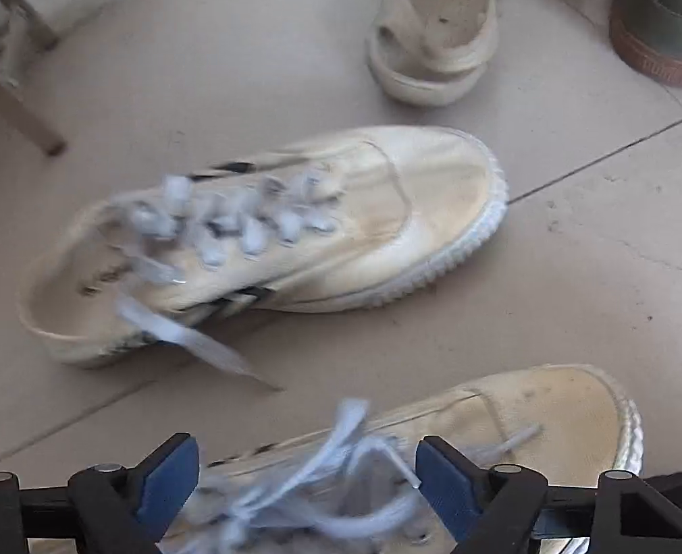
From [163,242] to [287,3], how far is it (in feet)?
0.928

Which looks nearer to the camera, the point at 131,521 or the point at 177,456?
the point at 131,521

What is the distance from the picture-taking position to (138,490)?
8.7cm

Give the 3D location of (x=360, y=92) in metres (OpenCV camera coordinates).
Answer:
(0.014, -0.127, 0.331)

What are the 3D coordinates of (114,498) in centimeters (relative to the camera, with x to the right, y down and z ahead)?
(-3.9, 3.8, 7.5)

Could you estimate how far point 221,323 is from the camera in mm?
275

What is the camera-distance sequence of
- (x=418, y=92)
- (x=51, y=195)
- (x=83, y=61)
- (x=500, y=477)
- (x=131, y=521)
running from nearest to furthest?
(x=131, y=521)
(x=500, y=477)
(x=418, y=92)
(x=51, y=195)
(x=83, y=61)

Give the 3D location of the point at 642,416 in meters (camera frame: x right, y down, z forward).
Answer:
(0.143, 0.061, 0.201)

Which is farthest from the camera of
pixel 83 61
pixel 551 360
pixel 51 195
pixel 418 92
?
pixel 83 61

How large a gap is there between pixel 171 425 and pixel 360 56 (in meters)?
0.282

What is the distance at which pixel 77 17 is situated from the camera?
469 mm

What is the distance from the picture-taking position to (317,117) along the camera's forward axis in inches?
12.93

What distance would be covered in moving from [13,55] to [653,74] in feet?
1.732

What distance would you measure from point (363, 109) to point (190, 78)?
0.163 metres

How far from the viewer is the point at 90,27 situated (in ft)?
1.600

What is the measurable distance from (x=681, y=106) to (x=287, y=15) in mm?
318

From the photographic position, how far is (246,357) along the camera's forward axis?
26.2 cm

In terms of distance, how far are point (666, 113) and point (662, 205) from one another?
7.8 cm

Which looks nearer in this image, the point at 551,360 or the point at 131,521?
the point at 131,521

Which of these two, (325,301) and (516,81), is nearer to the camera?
(325,301)

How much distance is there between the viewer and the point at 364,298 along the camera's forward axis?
0.818ft

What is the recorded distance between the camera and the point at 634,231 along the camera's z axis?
24.2 centimetres

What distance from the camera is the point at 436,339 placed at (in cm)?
24.2
